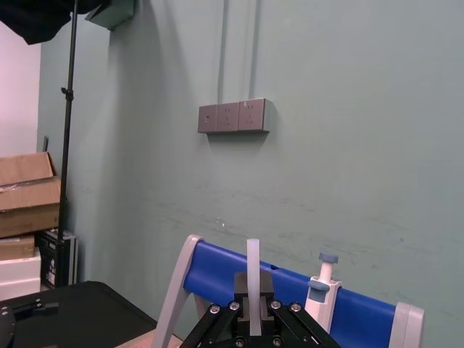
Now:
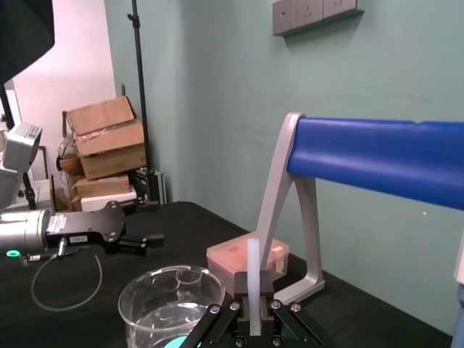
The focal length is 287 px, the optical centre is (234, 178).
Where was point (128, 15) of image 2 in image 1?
[62, 88]
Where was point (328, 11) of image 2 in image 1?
[241, 126]
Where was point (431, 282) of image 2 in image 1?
out of view
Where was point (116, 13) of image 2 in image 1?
[51, 68]
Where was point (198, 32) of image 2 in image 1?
[132, 109]
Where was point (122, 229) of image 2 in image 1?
[9, 342]
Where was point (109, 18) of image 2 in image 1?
[43, 71]
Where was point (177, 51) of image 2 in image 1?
[109, 120]
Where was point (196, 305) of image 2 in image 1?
out of view
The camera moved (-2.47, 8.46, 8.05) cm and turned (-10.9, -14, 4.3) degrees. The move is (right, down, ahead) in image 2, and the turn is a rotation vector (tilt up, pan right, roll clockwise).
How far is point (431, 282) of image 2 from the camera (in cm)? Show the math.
Match in image 1: out of view, so can't triangulate
Estimated depth: about 62.0 cm
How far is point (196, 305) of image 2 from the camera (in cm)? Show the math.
Match in image 1: out of view, so can't triangulate
Estimated depth: about 30.3 cm
